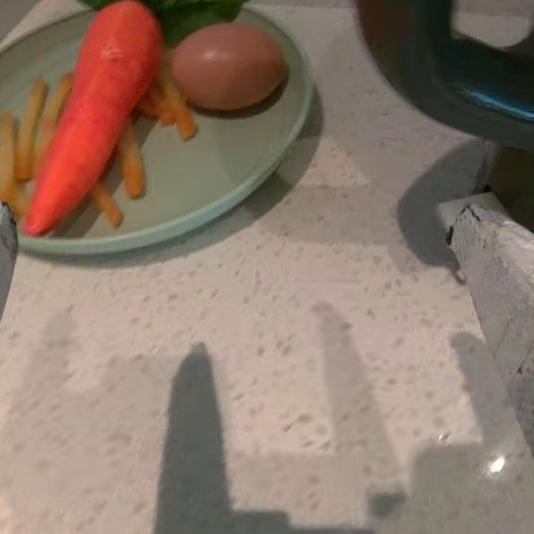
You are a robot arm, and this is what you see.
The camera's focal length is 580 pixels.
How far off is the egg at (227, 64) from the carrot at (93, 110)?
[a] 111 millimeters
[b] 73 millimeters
b

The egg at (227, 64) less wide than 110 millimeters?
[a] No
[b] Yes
b

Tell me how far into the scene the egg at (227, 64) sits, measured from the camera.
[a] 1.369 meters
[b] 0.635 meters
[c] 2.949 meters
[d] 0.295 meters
d

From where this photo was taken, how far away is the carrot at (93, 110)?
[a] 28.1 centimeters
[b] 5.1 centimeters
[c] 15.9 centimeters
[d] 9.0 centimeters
a

